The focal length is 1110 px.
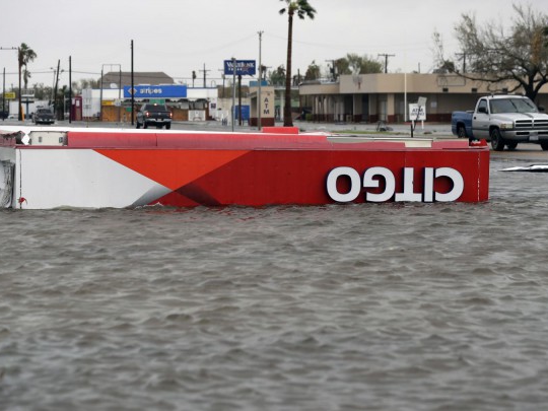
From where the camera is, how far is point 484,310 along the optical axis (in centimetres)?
868

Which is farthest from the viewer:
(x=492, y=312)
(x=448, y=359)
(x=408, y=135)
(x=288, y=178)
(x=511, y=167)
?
(x=408, y=135)

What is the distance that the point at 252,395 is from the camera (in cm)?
626

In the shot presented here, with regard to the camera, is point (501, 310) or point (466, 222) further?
point (466, 222)

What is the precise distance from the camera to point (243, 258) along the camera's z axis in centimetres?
1143

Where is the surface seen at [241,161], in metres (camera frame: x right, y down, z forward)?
(-0.48, -0.64, 16.15)

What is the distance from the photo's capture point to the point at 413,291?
946 centimetres

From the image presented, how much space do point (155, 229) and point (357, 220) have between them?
2781mm

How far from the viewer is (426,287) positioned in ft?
31.7

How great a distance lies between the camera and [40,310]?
341 inches

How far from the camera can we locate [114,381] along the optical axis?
21.4 feet

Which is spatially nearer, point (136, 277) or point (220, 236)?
point (136, 277)

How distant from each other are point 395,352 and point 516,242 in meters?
6.09

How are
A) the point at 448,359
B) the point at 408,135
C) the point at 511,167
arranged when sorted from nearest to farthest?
1. the point at 448,359
2. the point at 511,167
3. the point at 408,135

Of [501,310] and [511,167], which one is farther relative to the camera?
[511,167]

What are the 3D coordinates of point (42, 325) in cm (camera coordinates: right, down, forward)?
(-169, 87, 809)

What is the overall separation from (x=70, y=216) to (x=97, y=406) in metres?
9.22

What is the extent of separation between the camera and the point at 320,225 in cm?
1420

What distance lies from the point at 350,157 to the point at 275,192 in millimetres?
1224

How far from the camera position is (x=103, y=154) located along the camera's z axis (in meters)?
15.6

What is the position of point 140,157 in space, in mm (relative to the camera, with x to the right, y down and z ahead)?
(-1897, -678, 15756)

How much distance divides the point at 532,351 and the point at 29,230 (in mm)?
7969

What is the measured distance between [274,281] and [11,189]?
702 centimetres
